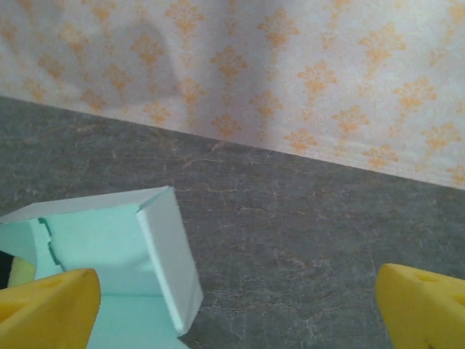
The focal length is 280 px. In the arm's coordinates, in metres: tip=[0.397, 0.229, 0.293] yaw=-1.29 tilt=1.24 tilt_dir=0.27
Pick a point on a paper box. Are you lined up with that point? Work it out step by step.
Paper box: at (109, 254)
Where the gripper would land, going straight down: below the picture
Gap right in the picture: about -0.103 m
Gap up in the picture: about 0.080 m
Picture right, in the arm's axes = (cos(yaw), sin(yaw)) = (cos(-1.29), sin(-1.29)) = (0.277, -0.961)
Picture up, in the arm's axes = (-sin(yaw), cos(yaw)) = (0.961, 0.277)
Move = gap right * picture right + gap up * picture up = -0.103 * (0.277, -0.961) + 0.080 * (0.961, 0.277) = (0.048, 0.121) m
New position = tip + move = (0.397, 0.229) + (0.048, 0.121) = (0.445, 0.350) m
Distance to move = sqrt(0.048^2 + 0.121^2) = 0.130 m
Lined up (within 0.02 m)? 0.130 >= 0.02, so no
